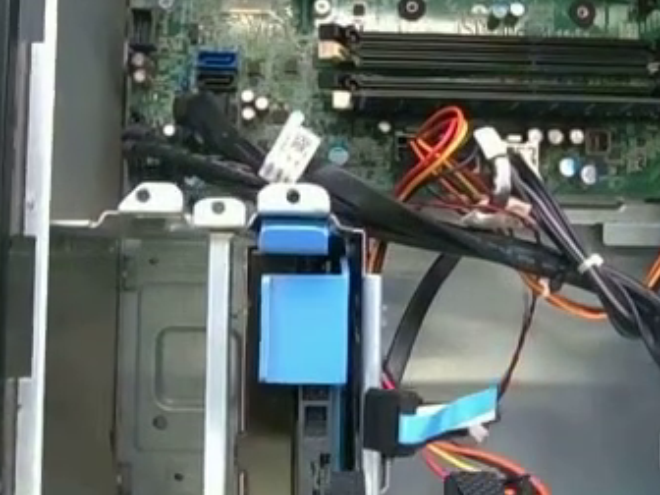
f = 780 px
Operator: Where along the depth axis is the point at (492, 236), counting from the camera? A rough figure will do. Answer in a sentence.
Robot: The estimated depth of the point at (492, 236) from the camera is 28 centimetres.
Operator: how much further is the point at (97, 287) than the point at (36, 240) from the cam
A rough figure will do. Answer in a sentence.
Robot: The distance from the camera to the point at (97, 287) minus the distance to the point at (36, 240) comes out to 13 centimetres.
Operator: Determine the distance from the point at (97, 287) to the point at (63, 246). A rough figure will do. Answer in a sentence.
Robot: As the crow flies, the point at (97, 287) to the point at (63, 246) is 5 centimetres.
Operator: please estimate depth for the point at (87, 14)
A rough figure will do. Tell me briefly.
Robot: The point at (87, 14) is at a depth of 26 centimetres.
